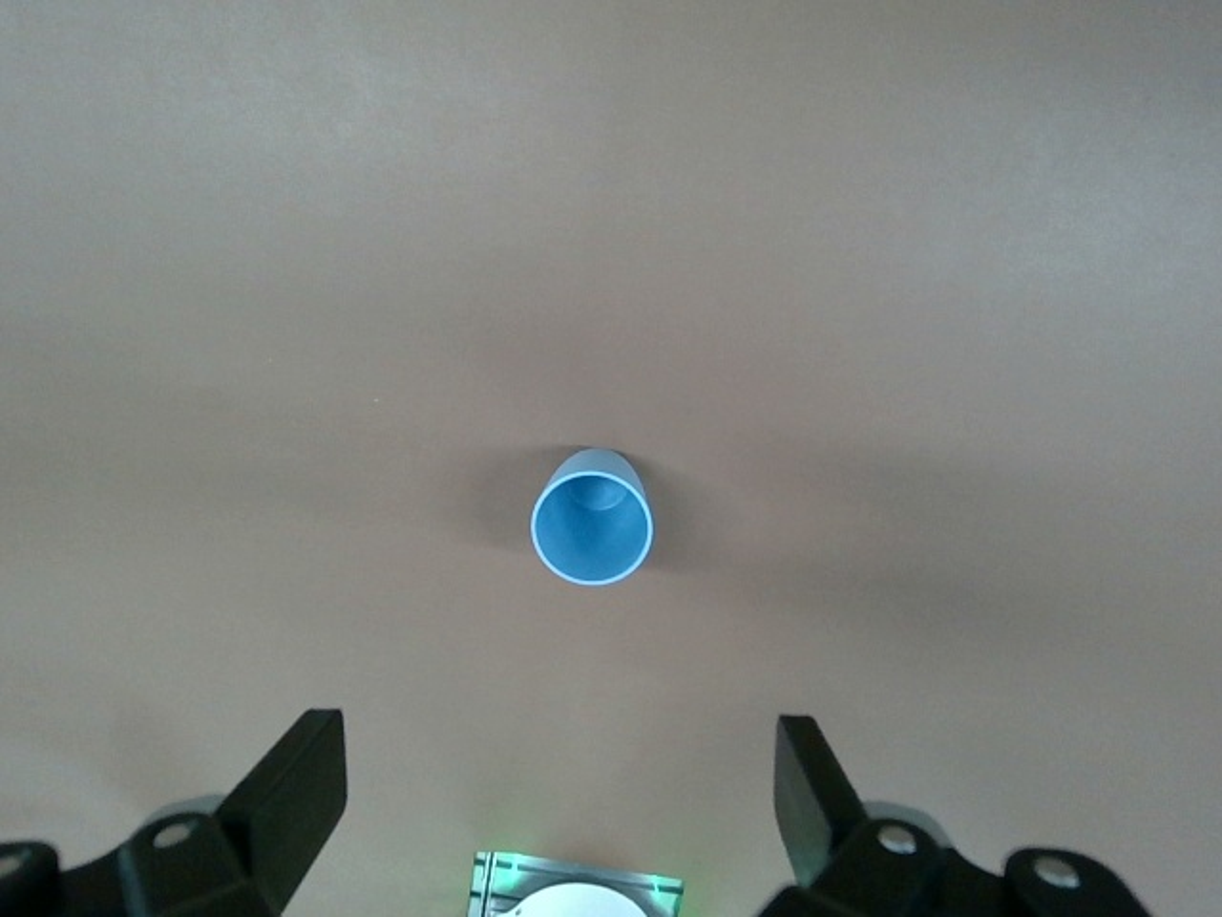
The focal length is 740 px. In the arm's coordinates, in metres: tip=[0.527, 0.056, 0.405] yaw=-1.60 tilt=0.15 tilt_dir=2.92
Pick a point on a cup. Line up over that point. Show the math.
Cup: at (590, 520)
Going straight down, the gripper lands at: (610, 402)
Offset right in the picture ≈ -0.016 m
Offset up in the picture ≈ -0.089 m
Picture right, in the arm's axes = (cos(yaw), sin(yaw)) = (cos(-1.60), sin(-1.60)) = (-0.029, -1.000)
Picture up, in the arm's axes = (-sin(yaw), cos(yaw)) = (1.000, -0.029)
Move = offset right * picture right + offset up * picture up = -0.016 * (-0.029, -1.000) + (-0.089) * (1.000, -0.029) = (-0.089, 0.019) m
New position = tip + move = (0.527, 0.056) + (-0.089, 0.019) = (0.438, 0.075) m
Distance to move = sqrt((-0.089)^2 + 0.019^2) = 0.091 m
Lined up before the move (within 0.02 m)? 0.091 >= 0.02, so no
